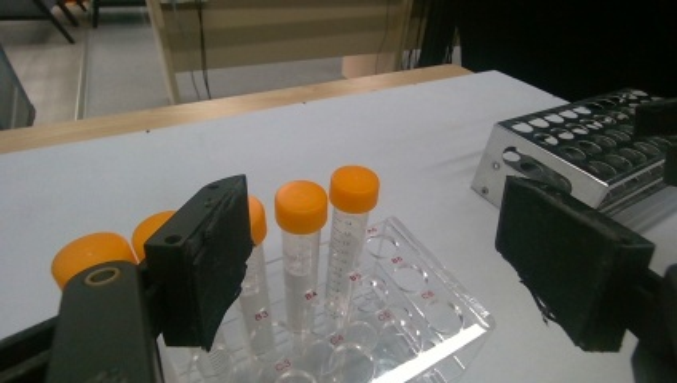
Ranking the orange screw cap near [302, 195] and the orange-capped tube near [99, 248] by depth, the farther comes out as the orange screw cap.
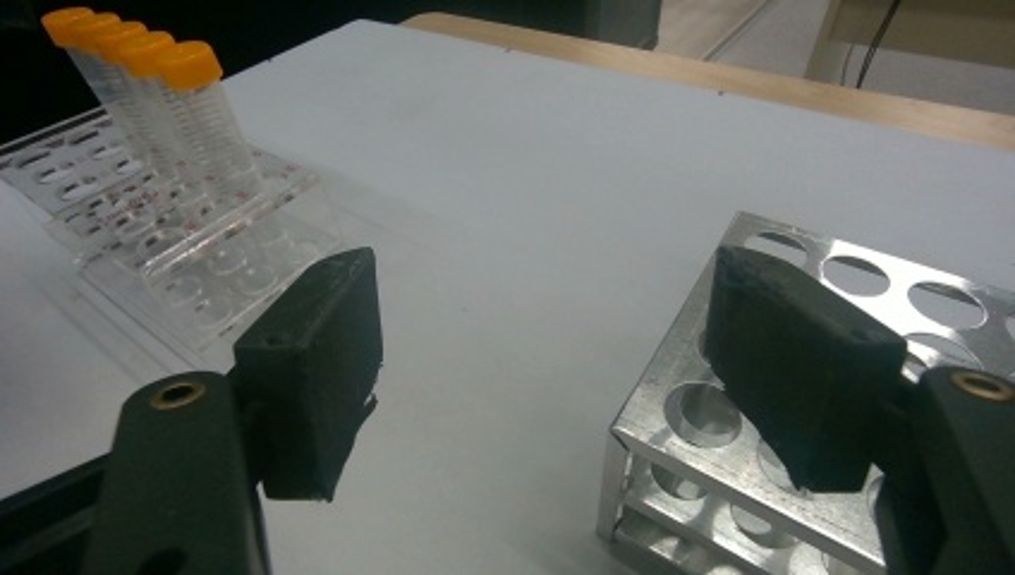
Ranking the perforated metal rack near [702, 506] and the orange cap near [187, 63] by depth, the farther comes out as the orange cap.
